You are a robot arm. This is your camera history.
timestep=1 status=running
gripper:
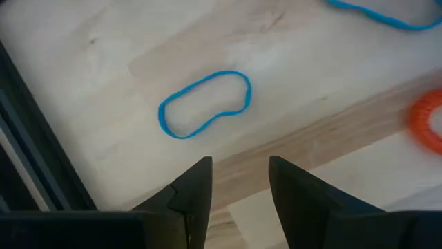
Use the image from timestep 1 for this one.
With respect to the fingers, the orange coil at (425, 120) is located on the right.
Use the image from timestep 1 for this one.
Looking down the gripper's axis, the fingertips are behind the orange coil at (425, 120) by 3.6 centimeters.
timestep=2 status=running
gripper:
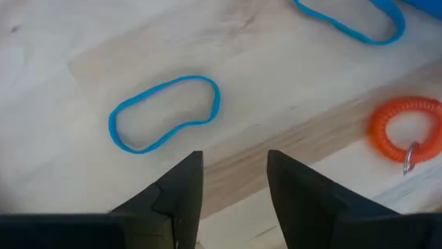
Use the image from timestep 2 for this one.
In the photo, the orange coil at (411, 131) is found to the right of the gripper.
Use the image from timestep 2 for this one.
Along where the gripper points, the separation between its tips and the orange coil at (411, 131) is 6.3 centimeters.
